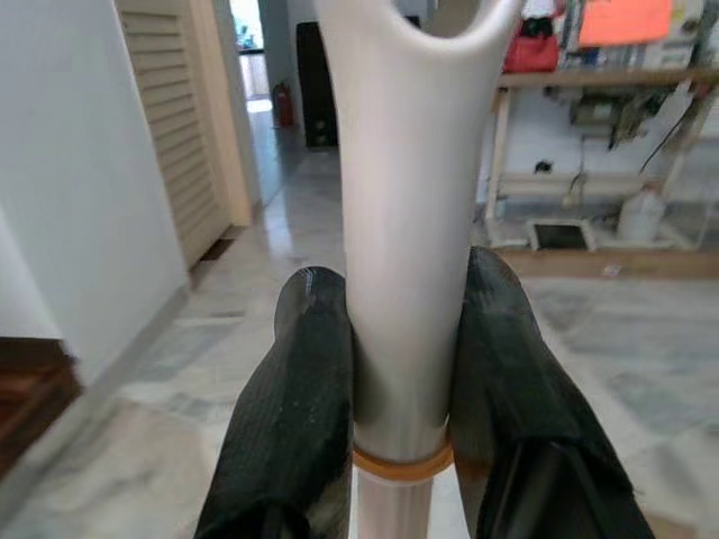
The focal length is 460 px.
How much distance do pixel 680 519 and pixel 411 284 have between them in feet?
3.414

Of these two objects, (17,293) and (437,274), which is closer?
(437,274)

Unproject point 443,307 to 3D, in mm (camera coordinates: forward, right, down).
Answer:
(73, 13, 6)

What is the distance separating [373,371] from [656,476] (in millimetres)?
1062

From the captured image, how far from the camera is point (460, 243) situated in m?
0.070

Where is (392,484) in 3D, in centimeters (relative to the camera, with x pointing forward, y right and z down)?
(9.1, 0.6, 4.3)

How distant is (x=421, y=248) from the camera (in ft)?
0.220

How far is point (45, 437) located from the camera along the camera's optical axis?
935 millimetres

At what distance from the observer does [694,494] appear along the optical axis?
85.9 centimetres

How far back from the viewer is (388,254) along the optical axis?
0.220ft

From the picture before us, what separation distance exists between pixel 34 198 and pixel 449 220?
1.119m

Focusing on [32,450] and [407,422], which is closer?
[407,422]

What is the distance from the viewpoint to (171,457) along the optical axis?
0.963 meters

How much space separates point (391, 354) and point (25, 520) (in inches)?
43.64

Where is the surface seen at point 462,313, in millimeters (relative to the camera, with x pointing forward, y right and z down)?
(81, 17, 8)

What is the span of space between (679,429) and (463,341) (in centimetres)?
116.0

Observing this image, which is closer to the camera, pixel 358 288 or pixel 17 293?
pixel 358 288

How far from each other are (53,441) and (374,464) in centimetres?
113.2

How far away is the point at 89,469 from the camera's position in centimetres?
94.6

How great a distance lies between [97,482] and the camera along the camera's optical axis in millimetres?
918

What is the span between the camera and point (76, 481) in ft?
3.028
